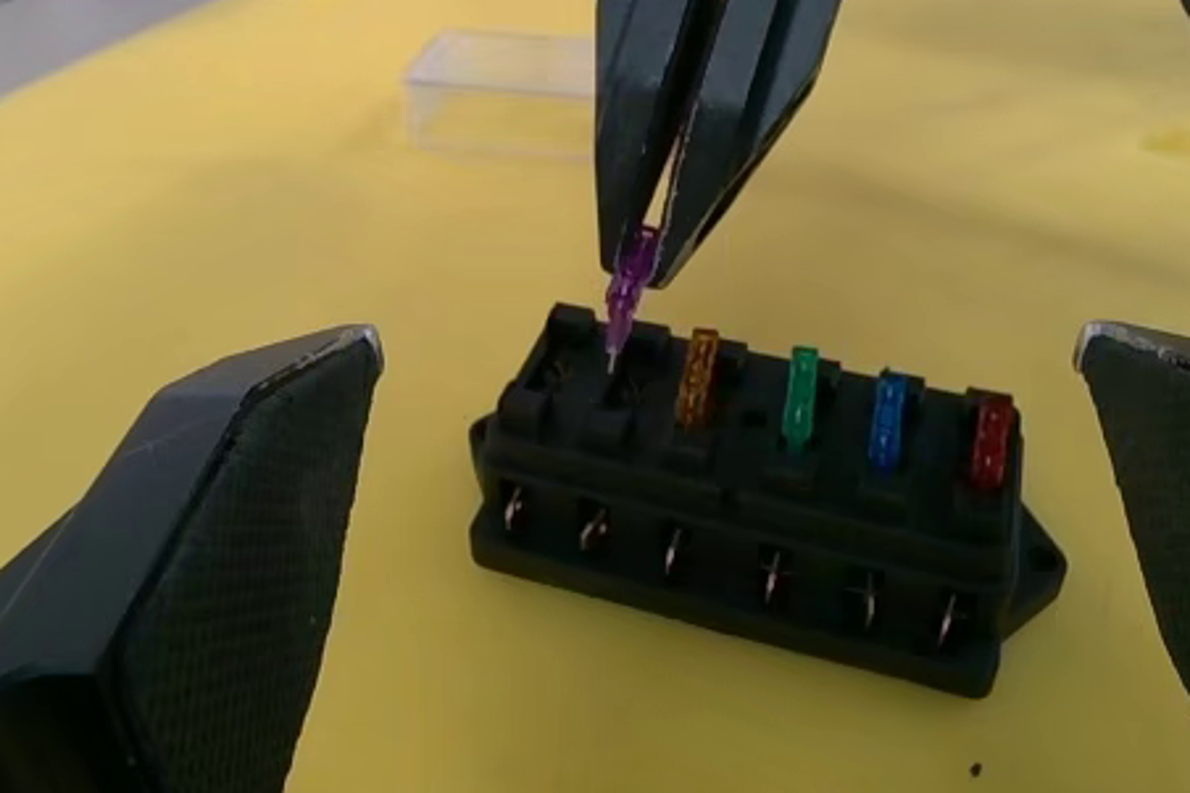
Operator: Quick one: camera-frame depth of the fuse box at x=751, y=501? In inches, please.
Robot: around 6.8 inches
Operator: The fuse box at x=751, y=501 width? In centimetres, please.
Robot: around 5.0 centimetres
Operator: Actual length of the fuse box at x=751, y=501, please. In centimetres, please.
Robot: around 10.4 centimetres
